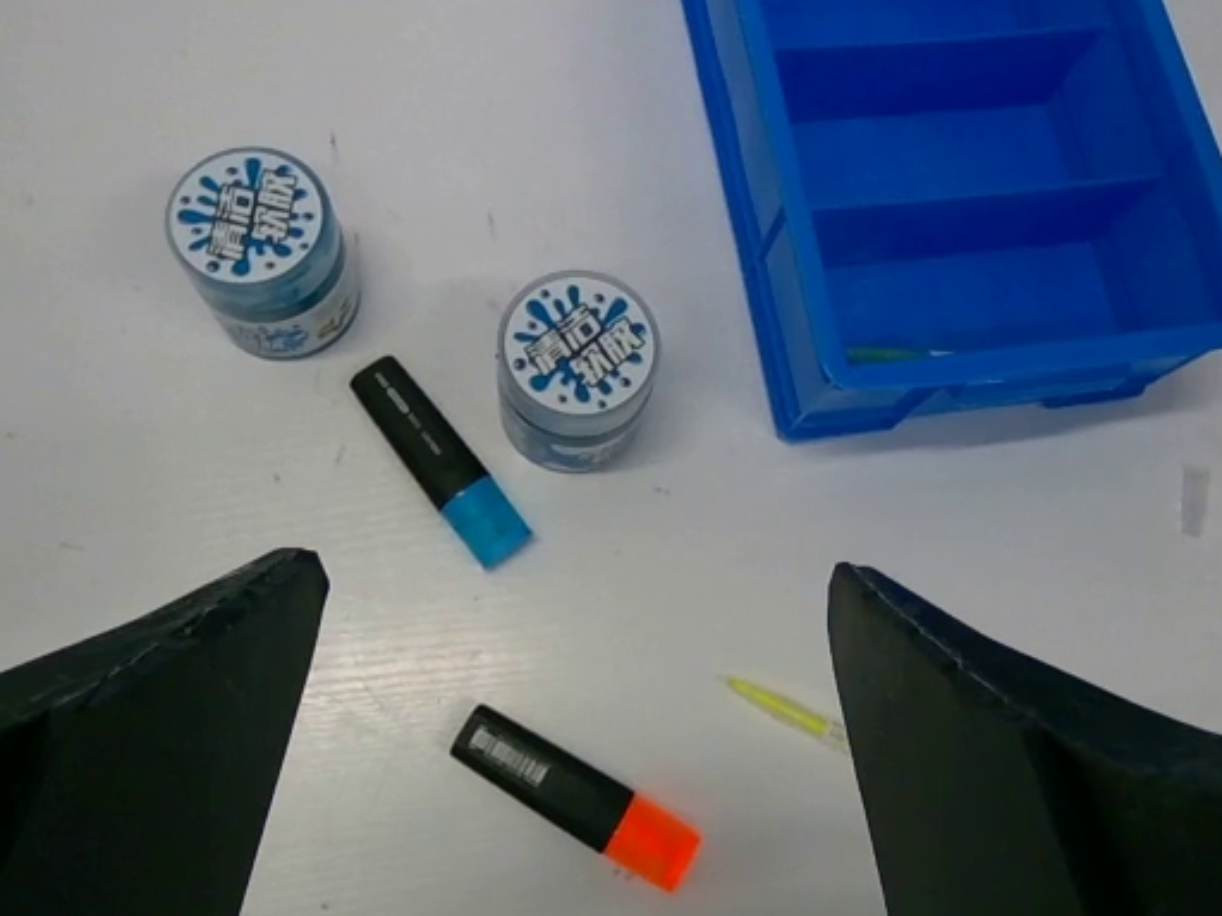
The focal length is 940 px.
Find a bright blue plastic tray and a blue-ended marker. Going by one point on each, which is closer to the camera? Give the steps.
Bright blue plastic tray: at (1019, 159), depth ≈ 48.5 cm
Blue-ended marker: at (441, 462), depth ≈ 40.1 cm
Depths: 40.1 < 48.5
Answer: blue-ended marker
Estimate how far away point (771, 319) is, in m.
0.423
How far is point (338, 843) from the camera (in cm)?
36.9
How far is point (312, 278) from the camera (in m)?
0.374
